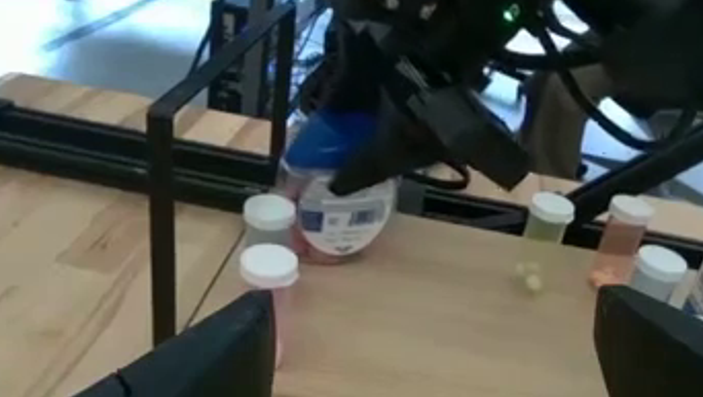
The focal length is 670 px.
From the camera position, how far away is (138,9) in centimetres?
368.9

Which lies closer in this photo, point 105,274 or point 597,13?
point 597,13

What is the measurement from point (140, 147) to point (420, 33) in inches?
13.11

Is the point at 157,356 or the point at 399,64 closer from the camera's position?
the point at 157,356

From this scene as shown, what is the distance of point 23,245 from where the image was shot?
46.8cm

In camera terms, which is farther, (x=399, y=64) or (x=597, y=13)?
(x=399, y=64)

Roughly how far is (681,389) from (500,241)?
395 mm

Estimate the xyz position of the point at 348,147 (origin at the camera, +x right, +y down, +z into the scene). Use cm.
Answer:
(-0.1, -2.9, 37.4)

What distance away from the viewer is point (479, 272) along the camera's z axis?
1.414ft

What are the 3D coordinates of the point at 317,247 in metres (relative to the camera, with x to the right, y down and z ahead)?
(-0.020, 0.030, 0.405)

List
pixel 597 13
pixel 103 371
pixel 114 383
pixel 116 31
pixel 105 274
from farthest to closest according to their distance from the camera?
pixel 116 31
pixel 105 274
pixel 103 371
pixel 597 13
pixel 114 383

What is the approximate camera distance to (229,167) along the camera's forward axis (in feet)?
1.905

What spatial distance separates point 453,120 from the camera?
0.991 ft

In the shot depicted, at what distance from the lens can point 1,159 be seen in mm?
558

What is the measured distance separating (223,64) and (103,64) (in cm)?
286.5

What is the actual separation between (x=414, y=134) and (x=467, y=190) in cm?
27.3

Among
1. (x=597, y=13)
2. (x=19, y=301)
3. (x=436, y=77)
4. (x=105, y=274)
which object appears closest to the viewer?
(x=597, y=13)

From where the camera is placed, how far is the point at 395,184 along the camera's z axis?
395 millimetres

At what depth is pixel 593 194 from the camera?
47.8 centimetres

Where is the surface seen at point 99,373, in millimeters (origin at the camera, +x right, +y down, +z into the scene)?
(-141, 98, 376)

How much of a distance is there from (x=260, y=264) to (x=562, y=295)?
21.5 cm

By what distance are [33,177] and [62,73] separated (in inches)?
98.90

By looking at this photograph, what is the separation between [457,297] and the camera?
40.5 centimetres
